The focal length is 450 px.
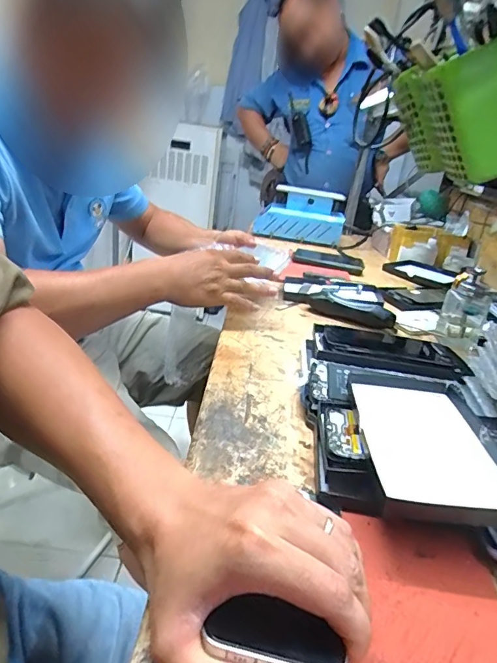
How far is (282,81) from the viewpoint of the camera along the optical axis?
1.395 metres

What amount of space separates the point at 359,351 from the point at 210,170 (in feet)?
5.297

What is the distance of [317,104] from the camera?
54.64 inches

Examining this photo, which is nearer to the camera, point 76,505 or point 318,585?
point 318,585

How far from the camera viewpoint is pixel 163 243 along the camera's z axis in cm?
96.0

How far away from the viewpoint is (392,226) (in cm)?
115.3

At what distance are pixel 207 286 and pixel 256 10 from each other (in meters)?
1.826

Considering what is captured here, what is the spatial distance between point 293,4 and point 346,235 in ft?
2.306

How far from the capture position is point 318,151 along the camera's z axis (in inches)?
56.27

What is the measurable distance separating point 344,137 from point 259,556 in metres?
1.361

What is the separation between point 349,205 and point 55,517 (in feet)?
4.163

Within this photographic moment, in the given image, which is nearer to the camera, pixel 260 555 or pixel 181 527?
pixel 260 555

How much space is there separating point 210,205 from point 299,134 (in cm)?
70.9

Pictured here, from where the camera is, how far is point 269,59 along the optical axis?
183.2 cm

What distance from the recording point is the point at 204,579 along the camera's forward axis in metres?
0.221

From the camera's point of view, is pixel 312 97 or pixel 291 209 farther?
pixel 312 97

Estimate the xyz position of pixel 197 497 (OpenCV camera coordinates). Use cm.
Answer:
(-3.0, 10.0, 27.3)

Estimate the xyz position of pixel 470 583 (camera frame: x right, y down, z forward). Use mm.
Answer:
(147, 167, 301)

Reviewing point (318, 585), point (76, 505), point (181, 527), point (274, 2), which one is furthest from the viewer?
point (274, 2)

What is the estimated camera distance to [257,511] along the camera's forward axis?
234mm

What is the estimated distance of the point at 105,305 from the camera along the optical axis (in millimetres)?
568

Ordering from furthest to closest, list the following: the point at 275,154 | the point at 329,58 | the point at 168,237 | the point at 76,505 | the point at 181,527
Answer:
the point at 275,154
the point at 329,58
the point at 76,505
the point at 168,237
the point at 181,527

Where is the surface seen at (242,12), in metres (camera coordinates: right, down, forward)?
(-0.028, -1.417, 2.015)
